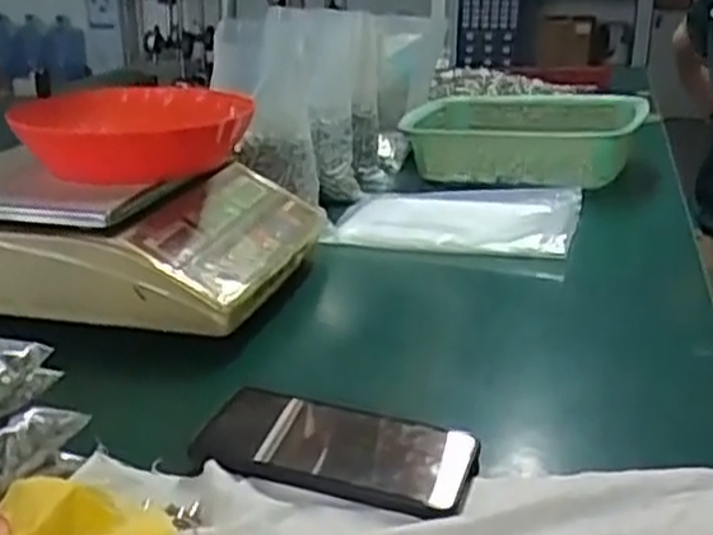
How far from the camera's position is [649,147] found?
3.418 ft

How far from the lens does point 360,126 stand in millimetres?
1110

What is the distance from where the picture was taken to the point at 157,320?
65.8cm

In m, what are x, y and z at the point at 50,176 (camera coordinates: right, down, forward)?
(-0.253, -0.075, 0.714)

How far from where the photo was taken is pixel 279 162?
0.907m

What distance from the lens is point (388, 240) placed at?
887 millimetres

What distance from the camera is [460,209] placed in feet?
3.110

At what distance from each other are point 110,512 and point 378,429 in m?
0.169

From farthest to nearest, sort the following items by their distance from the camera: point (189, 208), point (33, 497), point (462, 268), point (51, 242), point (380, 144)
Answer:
1. point (380, 144)
2. point (462, 268)
3. point (189, 208)
4. point (51, 242)
5. point (33, 497)

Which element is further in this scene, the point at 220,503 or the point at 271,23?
the point at 271,23

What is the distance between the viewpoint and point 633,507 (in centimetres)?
47.0

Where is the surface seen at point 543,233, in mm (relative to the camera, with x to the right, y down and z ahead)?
(183, -33, 852)

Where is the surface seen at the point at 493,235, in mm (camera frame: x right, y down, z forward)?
(137, -32, 867)

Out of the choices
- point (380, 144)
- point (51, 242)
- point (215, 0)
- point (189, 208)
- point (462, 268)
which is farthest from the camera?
point (215, 0)

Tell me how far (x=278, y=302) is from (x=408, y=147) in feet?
1.207

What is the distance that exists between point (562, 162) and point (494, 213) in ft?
0.430

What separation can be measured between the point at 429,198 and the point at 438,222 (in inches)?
3.74

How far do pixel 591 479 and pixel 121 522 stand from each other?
25.9cm

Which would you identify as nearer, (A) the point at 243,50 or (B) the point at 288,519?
(B) the point at 288,519

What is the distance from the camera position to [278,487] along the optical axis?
49.1 centimetres

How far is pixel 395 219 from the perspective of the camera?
929 millimetres

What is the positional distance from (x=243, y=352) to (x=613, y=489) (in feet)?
1.525

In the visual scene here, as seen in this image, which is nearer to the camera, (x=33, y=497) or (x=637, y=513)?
(x=33, y=497)
